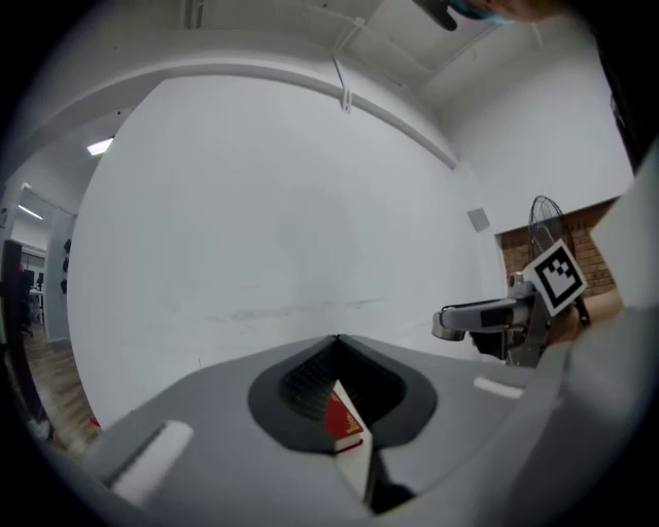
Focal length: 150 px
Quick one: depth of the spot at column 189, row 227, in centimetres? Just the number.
30.9

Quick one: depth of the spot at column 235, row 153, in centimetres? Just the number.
38.0

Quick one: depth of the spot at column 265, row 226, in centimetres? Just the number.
39.1

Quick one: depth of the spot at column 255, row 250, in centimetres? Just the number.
37.2

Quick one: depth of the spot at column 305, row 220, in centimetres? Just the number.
44.1

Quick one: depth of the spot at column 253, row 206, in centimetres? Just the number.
38.6

